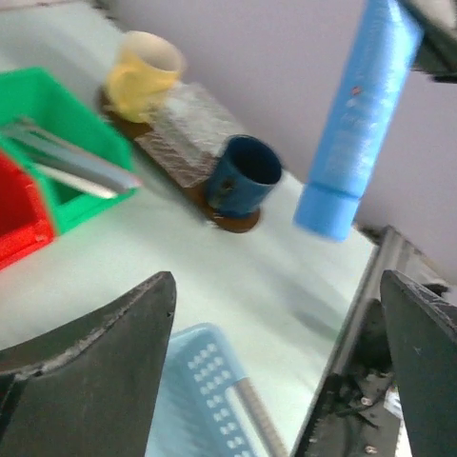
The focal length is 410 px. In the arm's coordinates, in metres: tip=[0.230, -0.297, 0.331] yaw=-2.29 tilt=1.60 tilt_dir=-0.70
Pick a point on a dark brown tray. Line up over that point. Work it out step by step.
Dark brown tray: pixel (185, 173)
Spot straight below the gripper: below the picture
Error right in the picture ~ 0.001 m
Error up in the picture ~ 0.351 m
Picture right, in the arm's axes = (cos(yaw), sin(yaw)) = (cos(-2.29), sin(-2.29)) = (-0.659, -0.752)
Picture up, in the arm's axes = (-sin(yaw), cos(yaw)) = (0.752, -0.659)
Move = error right * picture right + error up * picture up = 0.001 * (-0.659, -0.752) + 0.351 * (0.752, -0.659) = (0.263, -0.232) m
Goal = tip + move = (0.230, -0.297) + (0.263, -0.232) = (0.493, -0.529) m
Distance to move = sqrt(0.263**2 + (-0.232)**2) = 0.351 m
Lined up before moving (within 0.02 m)? 0.351 >= 0.02, so no
